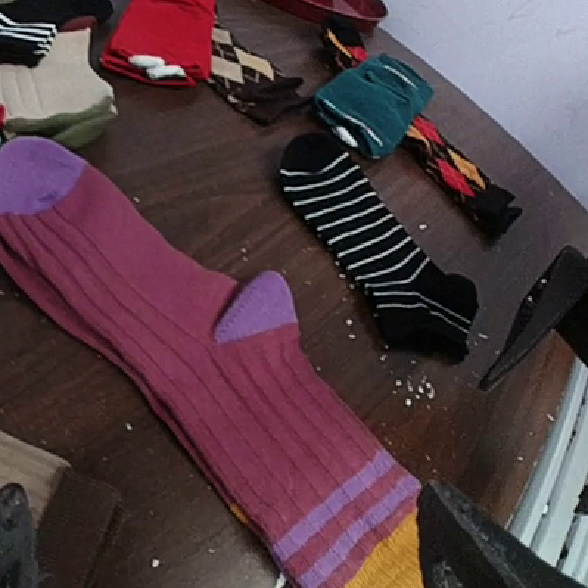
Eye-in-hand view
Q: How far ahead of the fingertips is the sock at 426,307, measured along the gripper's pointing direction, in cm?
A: 20.9 cm
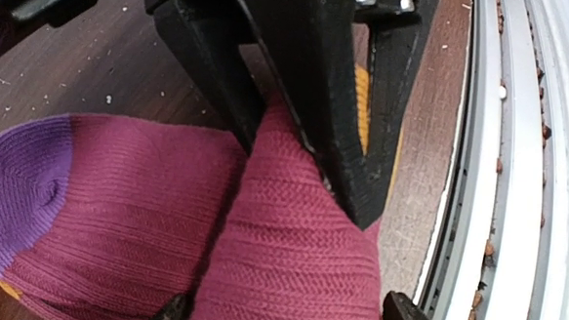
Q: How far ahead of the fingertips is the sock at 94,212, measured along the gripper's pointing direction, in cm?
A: 1.4 cm
